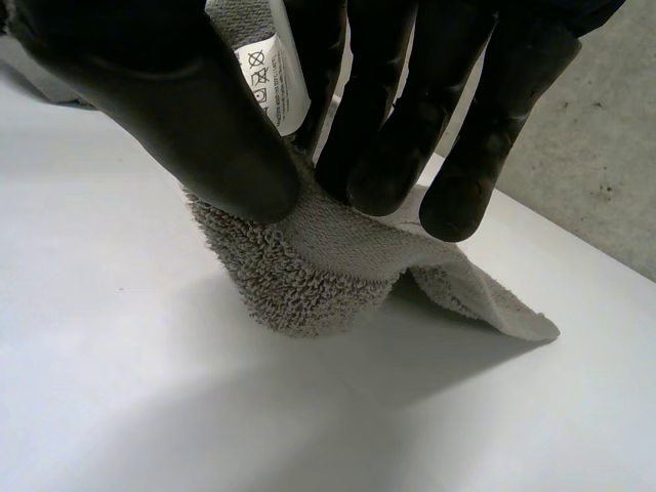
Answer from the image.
For this image, determine the depth of the spot at (623, 352). Roughly is fine. Write numbers in words.
thirty-five centimetres
Tell me: the spot at (606, 309) or the spot at (614, 57), which is nearer the camera?
the spot at (606, 309)
Give the depth of the spot at (489, 206) relative to the camera. Roughly is fine. Write numbers in words.
fifty-seven centimetres
Compare the depth of the spot at (615, 67) and the spot at (628, 439). Which is farther?
the spot at (615, 67)
How far is the spot at (489, 206) away from the spot at (606, 309)? Roughly is fine. Write numbers in words.
twenty-one centimetres
From where this photo was taken, how far away is the spot at (516, 235)? Roughly is fine. Write numbers in words.
fifty-two centimetres
What's the distance between the spot at (623, 352) and the spot at (615, 67)? Roughly is fine. Write numbers in words.
forty centimetres
